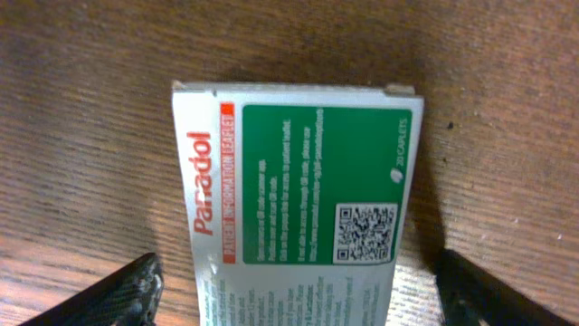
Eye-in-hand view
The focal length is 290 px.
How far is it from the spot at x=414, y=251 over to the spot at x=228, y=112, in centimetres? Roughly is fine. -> 8 cm
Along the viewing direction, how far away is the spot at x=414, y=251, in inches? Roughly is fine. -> 4 in
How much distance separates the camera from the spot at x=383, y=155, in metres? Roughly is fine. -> 0.06 m
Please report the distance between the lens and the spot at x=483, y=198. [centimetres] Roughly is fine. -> 9 cm
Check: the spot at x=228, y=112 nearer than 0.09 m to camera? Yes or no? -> yes
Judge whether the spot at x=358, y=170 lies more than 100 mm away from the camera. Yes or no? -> no
